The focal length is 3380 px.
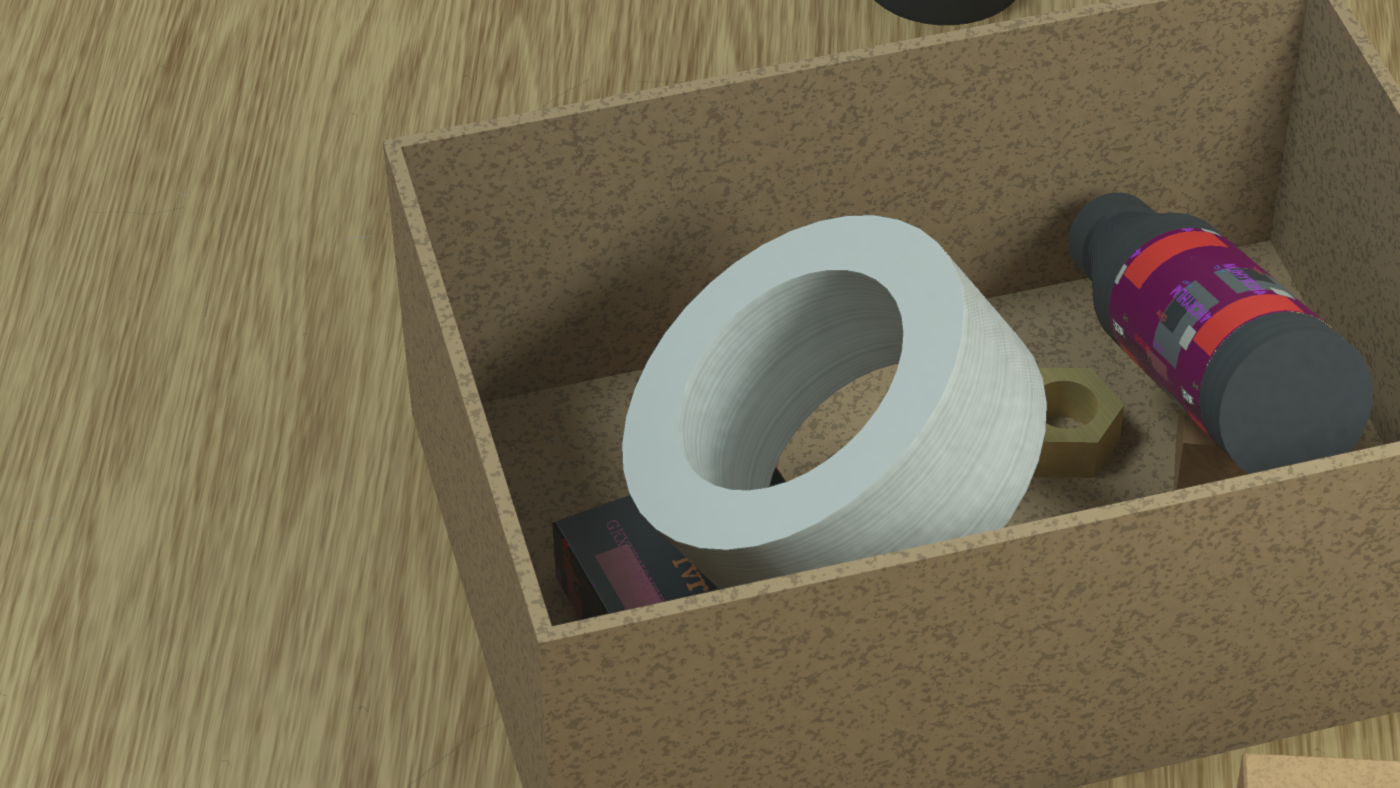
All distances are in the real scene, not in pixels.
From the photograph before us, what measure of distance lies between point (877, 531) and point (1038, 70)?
0.194m

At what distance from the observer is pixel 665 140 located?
3.392 feet

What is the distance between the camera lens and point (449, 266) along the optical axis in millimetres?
1047

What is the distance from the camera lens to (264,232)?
1155 mm

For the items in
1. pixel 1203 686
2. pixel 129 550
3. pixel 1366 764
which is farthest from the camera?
pixel 129 550

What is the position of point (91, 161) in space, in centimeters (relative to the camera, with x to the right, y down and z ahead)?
(-21.2, -8.1, 118.0)

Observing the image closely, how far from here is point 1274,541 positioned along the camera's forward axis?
36.67 inches

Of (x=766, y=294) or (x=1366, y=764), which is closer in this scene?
(x=1366, y=764)

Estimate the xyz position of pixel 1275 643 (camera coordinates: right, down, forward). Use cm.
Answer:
(16.5, 7.1, 96.6)

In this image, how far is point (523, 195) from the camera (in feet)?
3.394

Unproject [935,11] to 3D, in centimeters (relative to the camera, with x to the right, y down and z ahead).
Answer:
(8.5, -13.8, 122.0)

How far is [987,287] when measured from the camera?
1.121 metres

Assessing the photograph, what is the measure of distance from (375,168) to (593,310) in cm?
13.6

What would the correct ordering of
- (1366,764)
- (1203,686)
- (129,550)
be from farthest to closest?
(129,550)
(1203,686)
(1366,764)

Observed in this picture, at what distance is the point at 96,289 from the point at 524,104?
0.168 meters

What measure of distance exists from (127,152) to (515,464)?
20.7 cm

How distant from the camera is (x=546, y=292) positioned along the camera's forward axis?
1067mm

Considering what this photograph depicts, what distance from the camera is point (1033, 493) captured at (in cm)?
106.6

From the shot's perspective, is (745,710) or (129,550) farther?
(129,550)

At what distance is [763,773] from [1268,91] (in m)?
0.300

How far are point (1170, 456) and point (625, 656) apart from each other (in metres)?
0.256

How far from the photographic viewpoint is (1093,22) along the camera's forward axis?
1.047 meters
